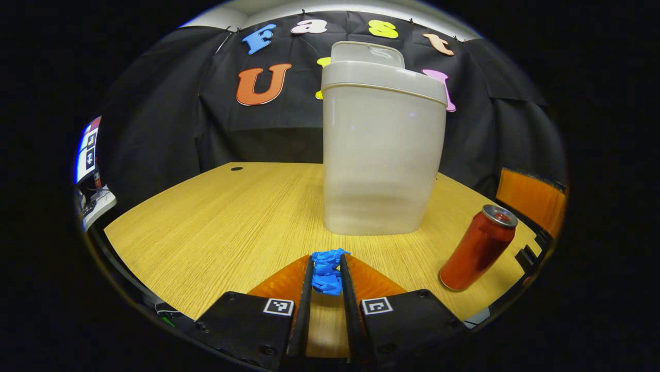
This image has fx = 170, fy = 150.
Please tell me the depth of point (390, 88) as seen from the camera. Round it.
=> 0.15 m.
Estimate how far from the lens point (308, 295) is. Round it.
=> 0.08 m.
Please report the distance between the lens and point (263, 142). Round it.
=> 0.70 m.
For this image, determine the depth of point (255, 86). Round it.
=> 0.61 m.
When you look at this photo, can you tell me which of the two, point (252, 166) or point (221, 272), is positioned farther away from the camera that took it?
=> Point (252, 166).
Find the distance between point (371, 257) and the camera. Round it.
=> 0.20 m.
